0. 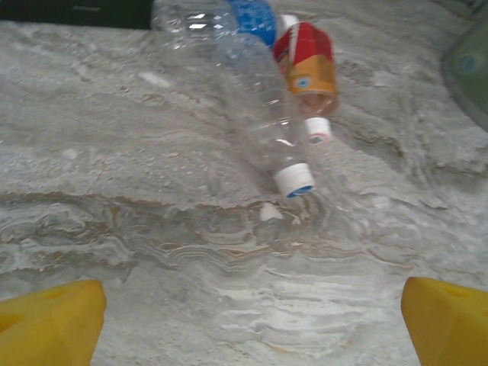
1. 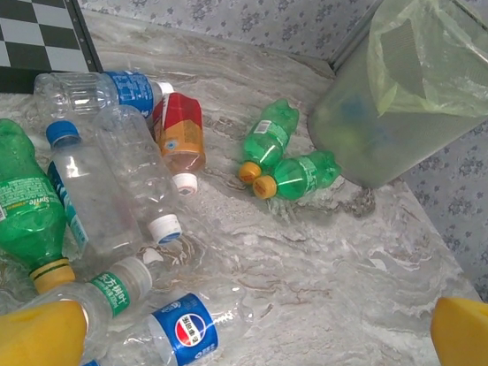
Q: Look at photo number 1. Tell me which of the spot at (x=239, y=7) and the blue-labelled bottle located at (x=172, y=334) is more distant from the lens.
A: The spot at (x=239, y=7).
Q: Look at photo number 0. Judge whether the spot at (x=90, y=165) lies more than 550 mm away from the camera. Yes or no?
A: No.
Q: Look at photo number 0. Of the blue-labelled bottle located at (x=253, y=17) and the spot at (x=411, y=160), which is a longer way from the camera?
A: The spot at (x=411, y=160).
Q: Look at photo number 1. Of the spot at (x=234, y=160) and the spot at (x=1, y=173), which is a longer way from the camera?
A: The spot at (x=234, y=160).
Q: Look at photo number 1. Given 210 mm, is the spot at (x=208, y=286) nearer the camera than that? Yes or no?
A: No.
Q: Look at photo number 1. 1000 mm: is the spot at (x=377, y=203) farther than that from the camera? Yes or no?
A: No.
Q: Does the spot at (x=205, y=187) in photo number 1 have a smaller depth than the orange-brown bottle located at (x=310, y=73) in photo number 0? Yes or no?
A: No.
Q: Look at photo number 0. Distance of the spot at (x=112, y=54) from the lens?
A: 305 mm.
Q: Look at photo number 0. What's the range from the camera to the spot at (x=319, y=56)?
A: 305 mm.
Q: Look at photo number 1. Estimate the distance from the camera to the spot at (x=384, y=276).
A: 536 mm.
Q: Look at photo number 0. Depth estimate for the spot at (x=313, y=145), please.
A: 330 mm.
